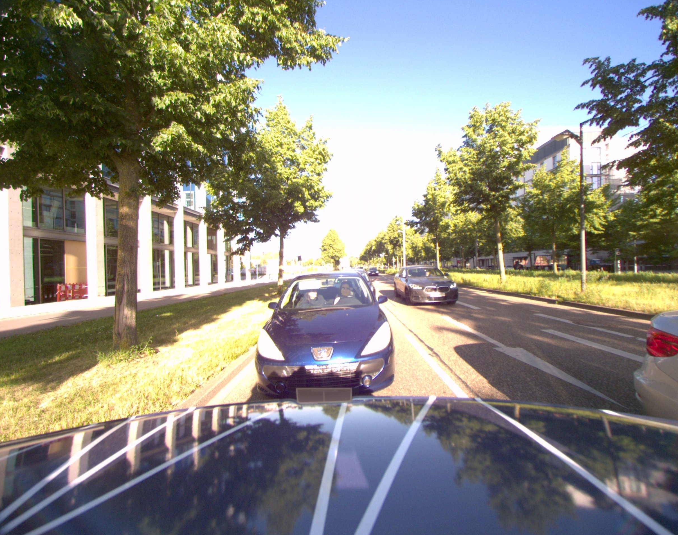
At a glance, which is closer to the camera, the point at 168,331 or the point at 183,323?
the point at 168,331

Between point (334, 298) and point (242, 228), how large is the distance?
30.0ft

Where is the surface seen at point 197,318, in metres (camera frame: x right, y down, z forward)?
(-4.84, 1.75, 8.91)

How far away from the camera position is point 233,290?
21836 mm

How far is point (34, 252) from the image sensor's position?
50.2ft

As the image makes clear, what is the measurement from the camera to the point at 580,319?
270 inches

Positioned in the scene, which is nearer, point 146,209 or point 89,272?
point 89,272

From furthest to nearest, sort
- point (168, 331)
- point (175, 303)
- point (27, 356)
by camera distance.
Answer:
point (175, 303) > point (168, 331) > point (27, 356)

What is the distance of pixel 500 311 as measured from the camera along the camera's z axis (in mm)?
8573

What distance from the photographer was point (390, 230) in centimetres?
4422

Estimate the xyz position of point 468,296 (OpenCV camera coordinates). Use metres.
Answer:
(6.33, 1.42, 12.30)

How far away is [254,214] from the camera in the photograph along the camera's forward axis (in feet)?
39.4

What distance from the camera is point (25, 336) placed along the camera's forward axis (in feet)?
23.6

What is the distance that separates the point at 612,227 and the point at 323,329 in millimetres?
44721

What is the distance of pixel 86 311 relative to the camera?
11286mm

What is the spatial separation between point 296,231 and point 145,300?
369 inches

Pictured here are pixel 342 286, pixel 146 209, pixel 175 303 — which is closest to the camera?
pixel 342 286

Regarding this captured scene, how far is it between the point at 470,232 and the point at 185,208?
41135 mm

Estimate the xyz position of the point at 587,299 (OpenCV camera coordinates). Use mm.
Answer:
(8232, 1048, 8199)

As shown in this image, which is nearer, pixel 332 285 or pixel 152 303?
pixel 332 285

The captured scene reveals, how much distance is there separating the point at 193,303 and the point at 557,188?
29883mm

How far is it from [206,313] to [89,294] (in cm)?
1238

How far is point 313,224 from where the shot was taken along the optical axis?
56.4 feet
